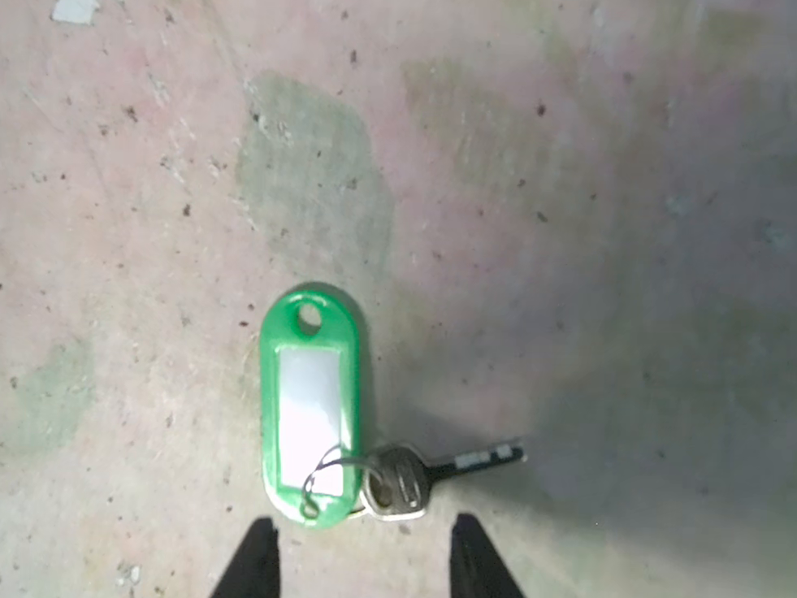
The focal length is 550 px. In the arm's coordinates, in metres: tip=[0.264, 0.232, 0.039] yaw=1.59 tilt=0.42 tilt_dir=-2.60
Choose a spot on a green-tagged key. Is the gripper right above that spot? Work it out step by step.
Green-tagged key: pixel (313, 405)
Going straight down, the gripper lands at: (378, 465)
Offset right in the picture ~ -0.015 m
Offset up in the picture ~ 0.012 m
Picture right, in the arm's axes = (cos(yaw), sin(yaw)) = (cos(1.59), sin(1.59)) = (-0.019, 1.000)
Picture up, in the arm's axes = (-sin(yaw), cos(yaw)) = (-1.000, -0.019)
Move = offset right * picture right + offset up * picture up = -0.015 * (-0.019, 1.000) + 0.012 * (-1.000, -0.019) = (-0.012, -0.015) m
New position = tip + move = (0.264, 0.232) + (-0.012, -0.015) = (0.252, 0.217) m
Distance to move = sqrt((-0.012)**2 + (-0.015)**2) = 0.019 m
Lined up (within 0.02 m)? 0.019 < 0.02, so yes
